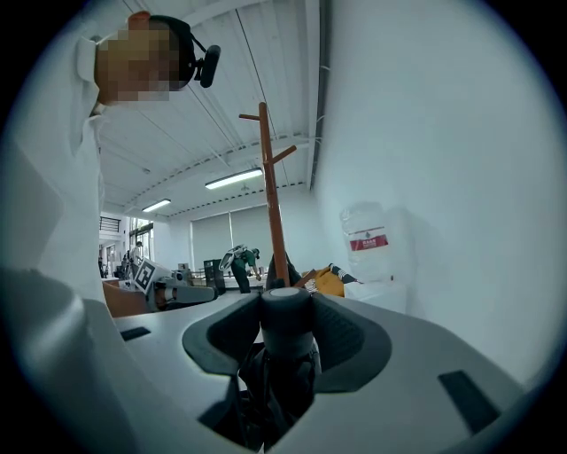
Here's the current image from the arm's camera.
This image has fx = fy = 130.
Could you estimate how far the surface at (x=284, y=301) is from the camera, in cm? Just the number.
9.4

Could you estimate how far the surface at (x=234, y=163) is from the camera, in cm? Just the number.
222.1

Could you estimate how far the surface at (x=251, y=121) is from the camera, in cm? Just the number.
163.1

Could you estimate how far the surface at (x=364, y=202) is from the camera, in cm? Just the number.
66.9

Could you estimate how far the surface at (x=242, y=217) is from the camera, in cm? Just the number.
407.8

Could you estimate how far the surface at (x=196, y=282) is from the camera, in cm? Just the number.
384.5

